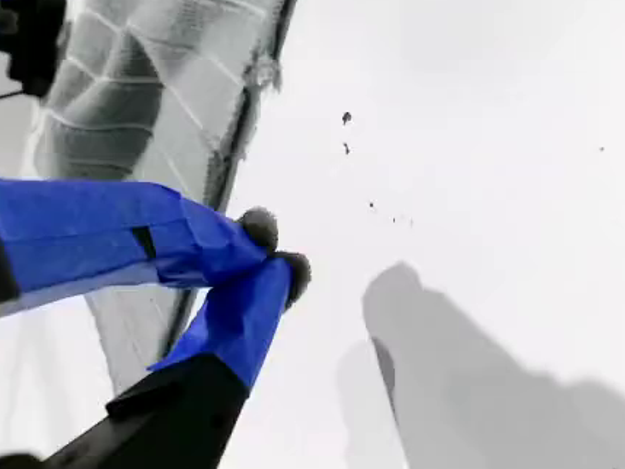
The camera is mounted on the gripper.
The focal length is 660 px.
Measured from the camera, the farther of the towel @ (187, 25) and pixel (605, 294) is the towel @ (187, 25).
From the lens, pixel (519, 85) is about 12.2 centimetres away.
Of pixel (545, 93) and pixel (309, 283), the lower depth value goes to pixel (545, 93).
